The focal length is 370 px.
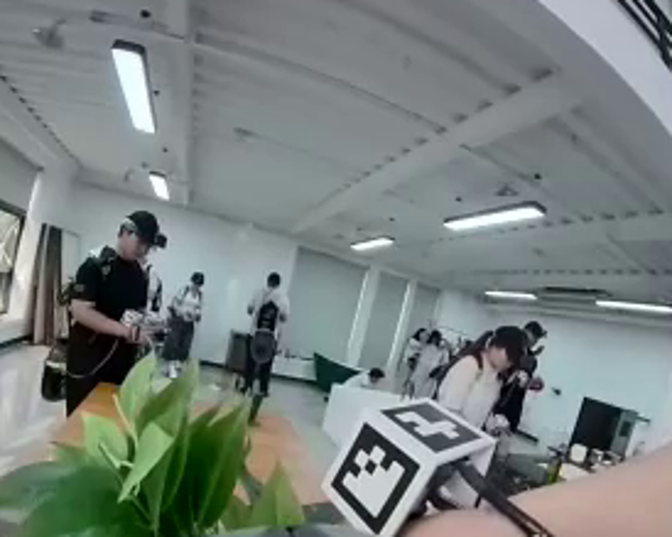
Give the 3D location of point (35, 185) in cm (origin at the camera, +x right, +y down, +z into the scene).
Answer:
(-419.5, -139.9, 437.5)

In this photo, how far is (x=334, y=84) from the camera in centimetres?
249.2

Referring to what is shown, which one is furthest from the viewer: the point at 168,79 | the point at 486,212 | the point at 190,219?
the point at 190,219

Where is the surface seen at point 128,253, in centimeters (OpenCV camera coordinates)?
(-104.6, -10.8, 173.4)

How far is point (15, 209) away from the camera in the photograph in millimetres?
3994

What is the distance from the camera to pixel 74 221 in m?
5.070

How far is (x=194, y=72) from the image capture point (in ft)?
8.550

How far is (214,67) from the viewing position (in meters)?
2.515

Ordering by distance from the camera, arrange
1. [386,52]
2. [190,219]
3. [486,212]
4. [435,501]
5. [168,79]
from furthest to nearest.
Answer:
1. [190,219]
2. [486,212]
3. [168,79]
4. [386,52]
5. [435,501]

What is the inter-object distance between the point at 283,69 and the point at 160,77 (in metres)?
1.085

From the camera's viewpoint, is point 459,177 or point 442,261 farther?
point 442,261

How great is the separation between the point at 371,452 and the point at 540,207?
321.5 cm

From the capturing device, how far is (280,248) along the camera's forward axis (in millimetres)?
5537

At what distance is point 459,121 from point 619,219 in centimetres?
193.3

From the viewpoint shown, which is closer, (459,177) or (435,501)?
(435,501)

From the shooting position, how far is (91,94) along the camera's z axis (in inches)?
118.36

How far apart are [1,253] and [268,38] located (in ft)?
14.985

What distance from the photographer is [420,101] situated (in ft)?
8.371

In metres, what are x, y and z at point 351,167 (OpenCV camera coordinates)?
(0.172, -1.051, 3.921)

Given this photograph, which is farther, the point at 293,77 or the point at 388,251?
the point at 388,251

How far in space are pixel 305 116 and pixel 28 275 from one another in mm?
4539

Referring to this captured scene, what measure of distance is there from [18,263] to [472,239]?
6359 mm

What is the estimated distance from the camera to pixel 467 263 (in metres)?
5.441
